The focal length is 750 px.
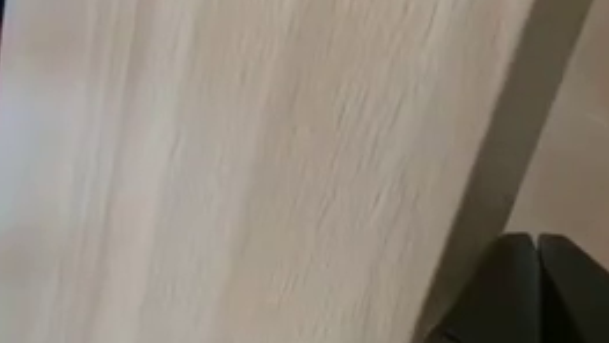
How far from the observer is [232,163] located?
145mm

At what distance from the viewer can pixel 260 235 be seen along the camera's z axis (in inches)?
5.48

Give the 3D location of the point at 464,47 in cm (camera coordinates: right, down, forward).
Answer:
(2.0, -1.6, 9.3)

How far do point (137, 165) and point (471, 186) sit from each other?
0.101m

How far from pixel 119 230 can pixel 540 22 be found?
0.428ft

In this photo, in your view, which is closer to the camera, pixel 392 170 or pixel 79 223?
pixel 392 170

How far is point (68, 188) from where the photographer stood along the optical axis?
0.218m

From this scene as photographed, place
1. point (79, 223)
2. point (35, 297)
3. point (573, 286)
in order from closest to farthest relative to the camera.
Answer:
point (573, 286), point (79, 223), point (35, 297)

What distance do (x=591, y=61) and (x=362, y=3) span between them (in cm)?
15.5

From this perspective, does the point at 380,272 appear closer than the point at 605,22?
Yes

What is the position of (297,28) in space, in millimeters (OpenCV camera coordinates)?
(-1, -23, 124)

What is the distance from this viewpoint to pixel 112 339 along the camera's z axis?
0.200m

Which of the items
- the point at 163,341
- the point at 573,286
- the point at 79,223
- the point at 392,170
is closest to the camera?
the point at 573,286

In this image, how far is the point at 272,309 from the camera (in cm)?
13.8

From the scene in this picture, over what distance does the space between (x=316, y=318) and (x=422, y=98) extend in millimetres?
45

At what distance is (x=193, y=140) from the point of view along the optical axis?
6.17 inches

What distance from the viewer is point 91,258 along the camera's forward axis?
208 mm

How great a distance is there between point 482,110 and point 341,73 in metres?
0.030

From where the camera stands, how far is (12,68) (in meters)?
0.251

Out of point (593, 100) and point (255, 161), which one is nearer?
point (255, 161)

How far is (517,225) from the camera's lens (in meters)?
0.269

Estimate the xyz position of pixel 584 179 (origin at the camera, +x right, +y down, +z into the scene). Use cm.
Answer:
(9.5, 0.3, 24.4)

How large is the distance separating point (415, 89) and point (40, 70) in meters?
0.156
